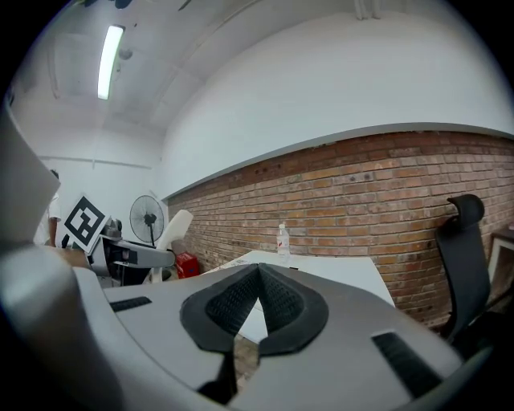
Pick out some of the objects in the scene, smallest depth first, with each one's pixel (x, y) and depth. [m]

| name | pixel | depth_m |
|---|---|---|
| white chair | [177, 229] | 0.197 |
| clear plastic bottle | [283, 236] | 0.654 |
| red box | [187, 266] | 1.281 |

